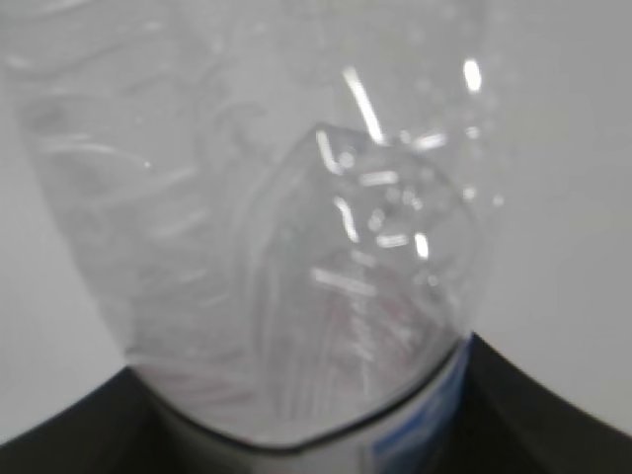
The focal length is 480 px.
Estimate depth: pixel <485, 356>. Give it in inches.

approximately 3.6 inches

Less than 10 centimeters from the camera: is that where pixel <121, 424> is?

yes

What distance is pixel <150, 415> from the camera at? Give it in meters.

approximately 0.075 meters

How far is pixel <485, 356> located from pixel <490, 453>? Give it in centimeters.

approximately 2.1 centimeters

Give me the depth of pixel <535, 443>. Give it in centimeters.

approximately 6.4 centimeters

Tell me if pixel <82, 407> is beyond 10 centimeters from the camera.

no

